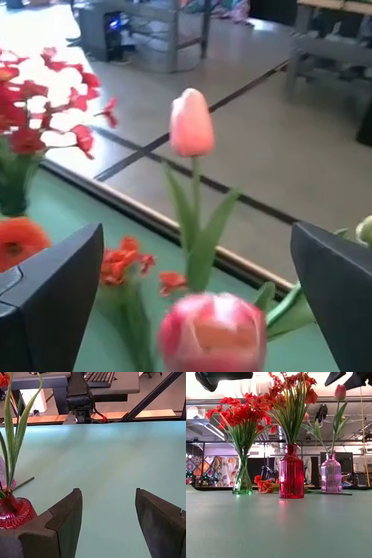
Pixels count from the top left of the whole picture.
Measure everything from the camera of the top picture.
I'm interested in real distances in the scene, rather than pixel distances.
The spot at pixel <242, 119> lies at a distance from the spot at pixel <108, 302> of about 8 feet.
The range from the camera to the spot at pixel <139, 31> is 12 feet.
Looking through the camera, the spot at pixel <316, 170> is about 7 feet away.
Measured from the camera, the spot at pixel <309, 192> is 7 feet away.
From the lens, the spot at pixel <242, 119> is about 9 feet away.
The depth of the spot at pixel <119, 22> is 11 feet.
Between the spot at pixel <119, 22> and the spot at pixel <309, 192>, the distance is 9 feet.
